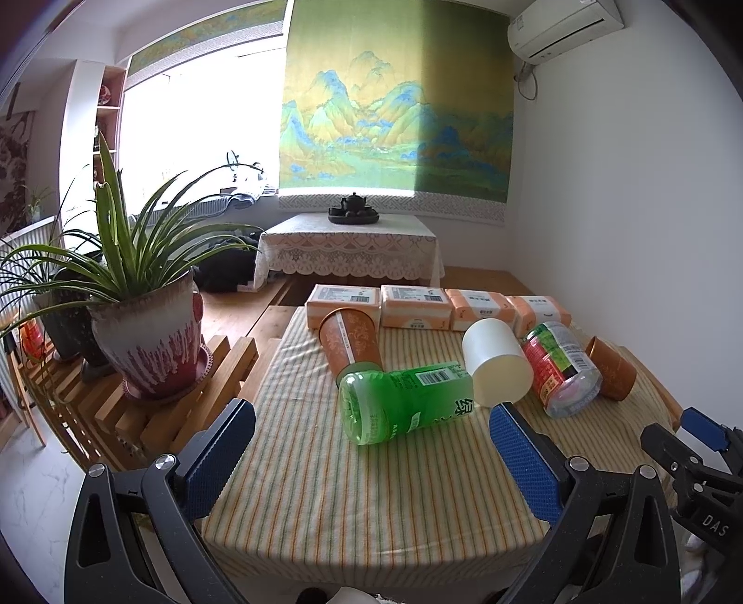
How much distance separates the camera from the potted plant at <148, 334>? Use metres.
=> 0.229 metres
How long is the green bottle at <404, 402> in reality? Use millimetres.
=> 128 millimetres
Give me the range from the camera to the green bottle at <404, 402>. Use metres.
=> 0.230 metres
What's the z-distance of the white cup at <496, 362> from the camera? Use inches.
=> 10.6 inches
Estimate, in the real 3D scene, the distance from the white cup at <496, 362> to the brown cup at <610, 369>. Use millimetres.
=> 184 millimetres
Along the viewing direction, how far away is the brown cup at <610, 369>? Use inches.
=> 10.7 inches
